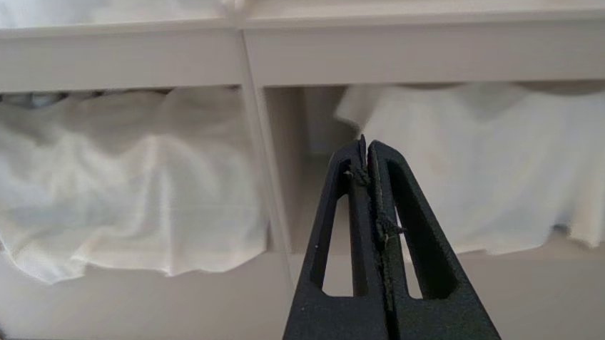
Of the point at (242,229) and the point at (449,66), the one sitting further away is the point at (242,229).
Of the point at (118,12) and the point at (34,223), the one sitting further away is the point at (34,223).
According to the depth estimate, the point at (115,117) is 998mm from the camera.
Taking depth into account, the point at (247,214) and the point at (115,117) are 349mm apart.
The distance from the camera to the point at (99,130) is 970mm.
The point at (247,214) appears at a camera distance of 949mm.
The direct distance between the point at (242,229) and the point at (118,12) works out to 458mm.
